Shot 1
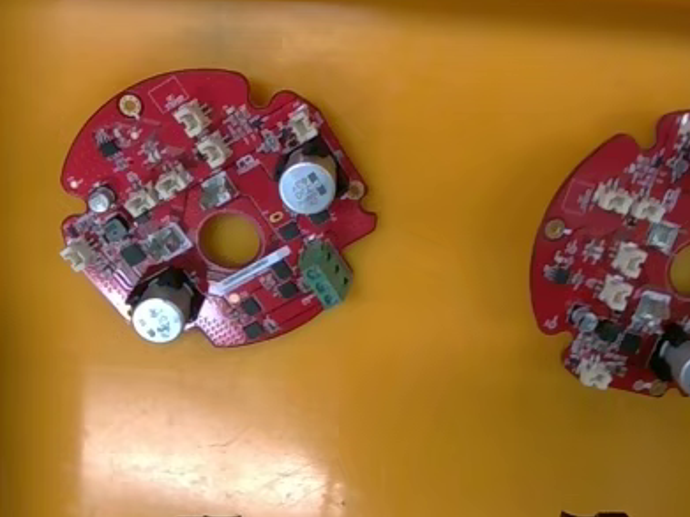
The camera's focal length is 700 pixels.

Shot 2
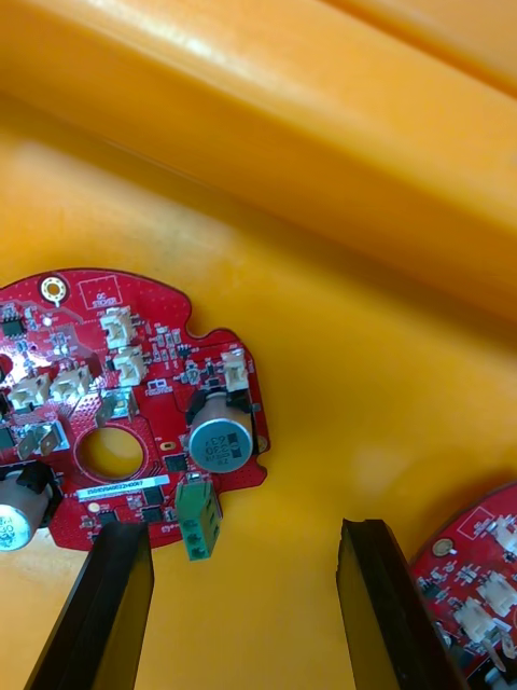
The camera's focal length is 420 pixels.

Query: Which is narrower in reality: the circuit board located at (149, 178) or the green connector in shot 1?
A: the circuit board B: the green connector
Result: B
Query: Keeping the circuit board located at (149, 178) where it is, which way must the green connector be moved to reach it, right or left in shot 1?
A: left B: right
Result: A
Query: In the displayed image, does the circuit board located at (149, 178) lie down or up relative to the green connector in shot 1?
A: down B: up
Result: B
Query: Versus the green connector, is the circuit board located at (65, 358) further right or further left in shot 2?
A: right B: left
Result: B
